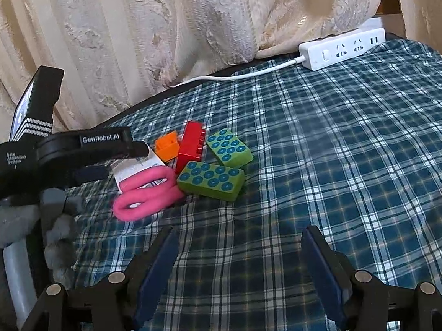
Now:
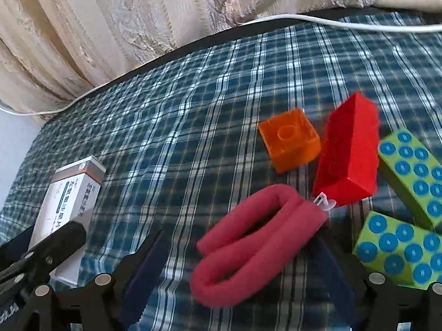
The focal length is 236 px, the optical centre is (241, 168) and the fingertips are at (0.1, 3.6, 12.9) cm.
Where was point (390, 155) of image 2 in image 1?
[211, 141]
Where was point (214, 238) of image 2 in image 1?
[127, 186]
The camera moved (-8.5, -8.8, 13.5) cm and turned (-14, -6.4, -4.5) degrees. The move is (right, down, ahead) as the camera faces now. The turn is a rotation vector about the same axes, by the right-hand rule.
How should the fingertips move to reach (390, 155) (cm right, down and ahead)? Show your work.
In image 1: (211, 141)
Lens distortion: too large to triangulate
Depth by eye ~ 11.6 cm
Right of the camera ~ 8.5 cm
Down from the camera ~ -0.7 cm
From the fingertips = (right, down, depth) - fingertips = (8.5, -0.7, 11.6) - (0.1, 3.6, 12.9) = (8.4, -4.3, -1.3) cm
Is that point where the fingertips would close? no
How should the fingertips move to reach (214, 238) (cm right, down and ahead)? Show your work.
In image 1: (127, 186)
Lens distortion: significant, but it mostly cancels in the depth
Corrected for the turn = (127, 186) rotated by (14, 6.4, 4.5) degrees = (158, 121)
Shift in y = 121 - 238 = -117 px
Pixels from centre = 121 - 168 = -47 px
Depth = (focal length * move down - pixels from centre * move ahead) / shift = (236 * (-8.8) - (-47) * 13.5) / (-117) = (-2076.8 - (-634.5)) / (-117) = -1442.3 / (-117) = 12.3 cm
Right of the camera = (x - centre x) * depth / focal length = (214 - 241) * 12.3 / 236 = -1.4 cm
Down from the camera = (y - centre y) * depth / focal length = (238 - 168) * 12.3 / 236 = 3.6 cm
From the fingertips = (right, down, depth) - fingertips = (-1.4, 3.6, 12.3) - (0.1, 3.6, 12.9) = (-1.5, 0.0, -0.6) cm
Is that point where the fingertips would close? yes
